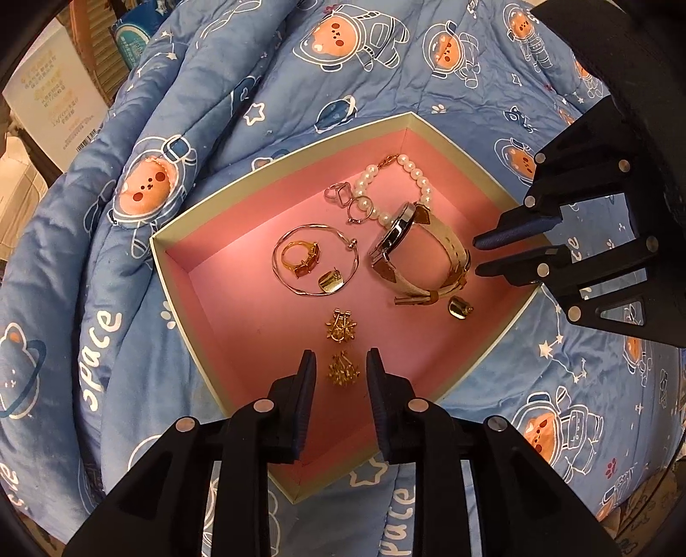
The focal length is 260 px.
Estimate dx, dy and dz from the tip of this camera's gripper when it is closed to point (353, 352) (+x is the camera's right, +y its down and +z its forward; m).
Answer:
(0.007, 0.002, 0.018)

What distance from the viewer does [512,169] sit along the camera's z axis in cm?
20.8

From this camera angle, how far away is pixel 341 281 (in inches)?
6.34

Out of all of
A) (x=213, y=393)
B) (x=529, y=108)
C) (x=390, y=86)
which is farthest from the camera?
(x=529, y=108)

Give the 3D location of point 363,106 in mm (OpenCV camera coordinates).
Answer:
(21, -185, 219)

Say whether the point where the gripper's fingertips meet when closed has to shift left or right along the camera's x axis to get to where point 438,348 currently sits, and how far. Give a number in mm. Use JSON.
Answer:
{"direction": "right", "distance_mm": 59}

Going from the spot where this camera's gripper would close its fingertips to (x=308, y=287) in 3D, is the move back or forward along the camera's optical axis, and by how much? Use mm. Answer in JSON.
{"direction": "forward", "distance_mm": 30}

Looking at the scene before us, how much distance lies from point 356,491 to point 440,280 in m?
0.143

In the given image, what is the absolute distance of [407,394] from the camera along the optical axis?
3.44 inches

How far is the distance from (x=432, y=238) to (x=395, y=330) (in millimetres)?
72

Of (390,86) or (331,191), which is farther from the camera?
(390,86)

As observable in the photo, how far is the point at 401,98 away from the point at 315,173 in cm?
16.4

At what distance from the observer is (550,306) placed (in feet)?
0.527

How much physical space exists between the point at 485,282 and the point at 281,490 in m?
0.175

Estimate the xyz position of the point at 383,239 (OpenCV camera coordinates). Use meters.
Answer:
(0.023, -0.027, 0.141)

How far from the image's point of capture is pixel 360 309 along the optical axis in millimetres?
157

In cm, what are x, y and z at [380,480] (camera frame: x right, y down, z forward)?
(2.2, 11.0, 12.1)

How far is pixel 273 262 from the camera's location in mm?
163

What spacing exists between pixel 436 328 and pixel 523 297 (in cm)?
5.8

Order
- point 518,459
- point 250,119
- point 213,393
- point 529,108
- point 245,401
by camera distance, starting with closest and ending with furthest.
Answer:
point 518,459
point 213,393
point 245,401
point 250,119
point 529,108

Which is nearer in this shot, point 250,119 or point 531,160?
point 250,119

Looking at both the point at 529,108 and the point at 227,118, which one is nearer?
the point at 227,118

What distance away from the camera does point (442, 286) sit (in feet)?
0.525

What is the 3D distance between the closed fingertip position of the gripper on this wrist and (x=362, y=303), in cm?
4.0

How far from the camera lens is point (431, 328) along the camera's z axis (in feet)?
0.508

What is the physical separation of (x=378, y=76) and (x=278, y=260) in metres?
0.212

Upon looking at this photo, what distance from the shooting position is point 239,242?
0.169 meters
